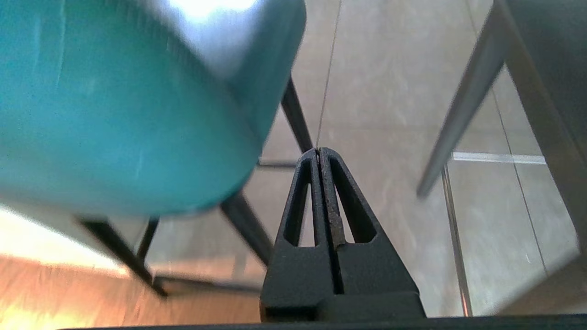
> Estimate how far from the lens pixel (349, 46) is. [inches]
53.2 in.
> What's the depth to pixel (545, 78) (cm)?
31.4 cm.
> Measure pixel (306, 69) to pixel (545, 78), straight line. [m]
1.063 m.
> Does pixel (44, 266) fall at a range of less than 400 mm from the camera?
No.
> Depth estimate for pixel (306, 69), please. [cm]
129.8 cm.
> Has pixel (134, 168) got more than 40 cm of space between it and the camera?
No.
